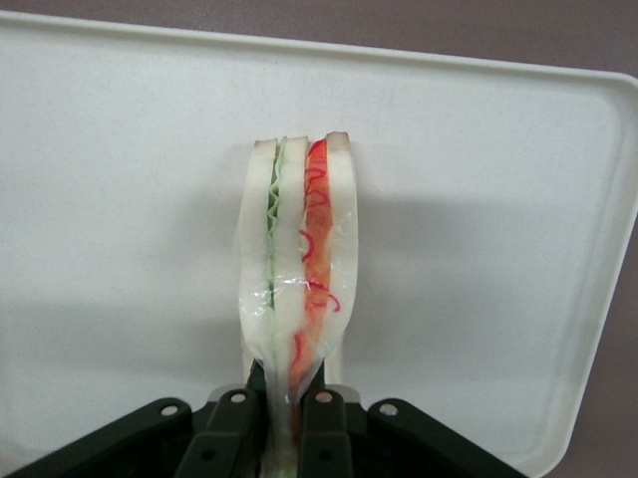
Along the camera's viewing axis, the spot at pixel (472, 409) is 256 millimetres out.
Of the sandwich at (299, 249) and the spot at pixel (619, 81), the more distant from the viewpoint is the spot at pixel (619, 81).
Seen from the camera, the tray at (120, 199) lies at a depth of 205 millimetres.
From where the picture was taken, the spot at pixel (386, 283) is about 228 millimetres away.
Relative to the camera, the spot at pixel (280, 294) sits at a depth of 141 millimetres.
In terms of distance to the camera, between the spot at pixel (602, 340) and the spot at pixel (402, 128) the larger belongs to the spot at pixel (602, 340).
